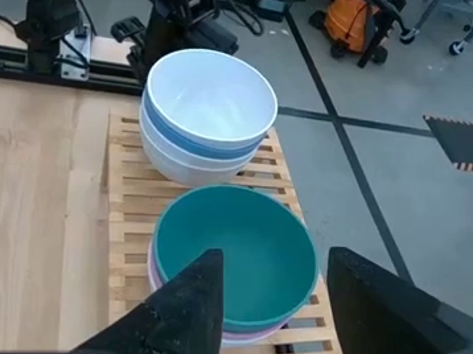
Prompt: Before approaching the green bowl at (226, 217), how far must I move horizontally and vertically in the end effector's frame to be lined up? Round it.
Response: 2 cm to the left, 12 cm down

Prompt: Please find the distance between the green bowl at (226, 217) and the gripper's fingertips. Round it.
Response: 33 cm

